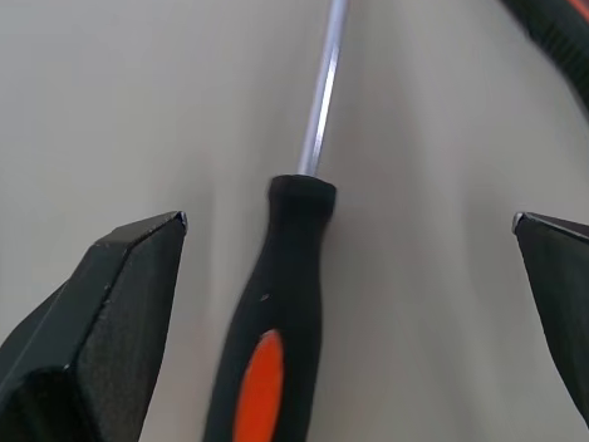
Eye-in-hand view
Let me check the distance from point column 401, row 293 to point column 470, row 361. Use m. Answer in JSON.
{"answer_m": 0.023}
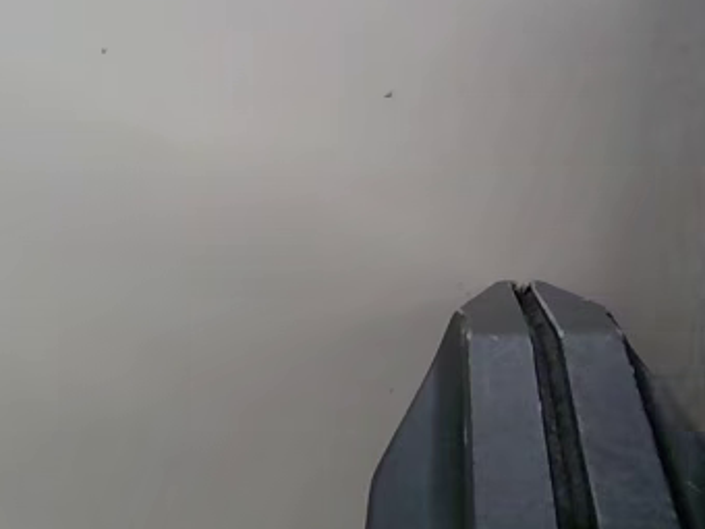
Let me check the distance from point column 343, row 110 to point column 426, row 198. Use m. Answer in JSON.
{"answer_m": 0.019}
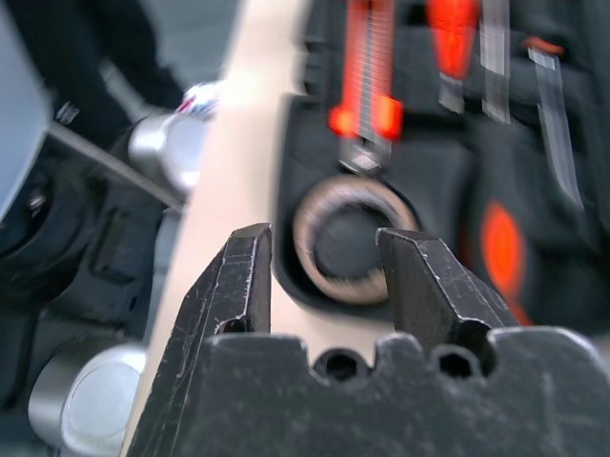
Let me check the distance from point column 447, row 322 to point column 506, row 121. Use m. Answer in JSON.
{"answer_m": 0.134}
